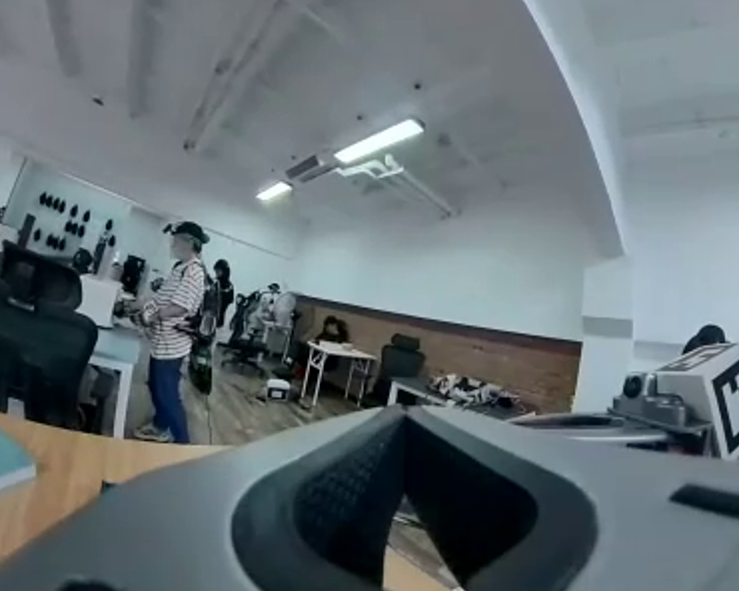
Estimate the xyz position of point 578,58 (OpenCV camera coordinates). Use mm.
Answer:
(914, -1035, 913)

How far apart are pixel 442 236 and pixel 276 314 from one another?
122.28 inches

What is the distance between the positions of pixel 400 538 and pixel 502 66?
7.890ft

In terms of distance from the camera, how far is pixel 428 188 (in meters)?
3.236

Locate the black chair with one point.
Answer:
[30,338]

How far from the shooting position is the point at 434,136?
2883 mm

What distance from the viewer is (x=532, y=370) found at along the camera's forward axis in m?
2.688

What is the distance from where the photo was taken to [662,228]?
1845 millimetres

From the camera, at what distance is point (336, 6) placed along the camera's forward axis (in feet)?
5.806

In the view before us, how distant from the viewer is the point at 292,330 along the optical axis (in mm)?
5168

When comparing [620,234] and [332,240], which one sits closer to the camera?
[620,234]

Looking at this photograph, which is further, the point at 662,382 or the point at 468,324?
the point at 468,324

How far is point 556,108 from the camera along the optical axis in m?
0.889

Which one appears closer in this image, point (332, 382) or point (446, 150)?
point (446, 150)

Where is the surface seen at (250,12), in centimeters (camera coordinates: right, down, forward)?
(-106.6, -234.2, 184.7)

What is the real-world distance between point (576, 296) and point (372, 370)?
279.8 centimetres

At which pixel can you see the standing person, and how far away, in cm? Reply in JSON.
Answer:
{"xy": [172, 324], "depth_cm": 185.3}

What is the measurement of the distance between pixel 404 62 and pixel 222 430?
3525 millimetres

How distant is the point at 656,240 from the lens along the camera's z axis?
1879 mm
